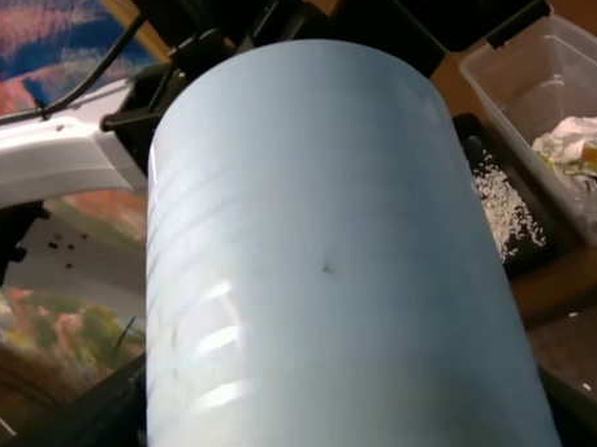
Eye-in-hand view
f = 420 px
The tissue @ column 579, row 130 is how far from the camera? 46.5 centimeters.
camera to the spot at pixel column 334, row 185 distance pls 7.0 centimeters.
How far away does the spot at pixel column 34, row 190 sit from the point where this was shot? 29.4 centimeters.
How far from the camera would you say the spot at pixel column 485, row 303 is? 7.1 centimeters.
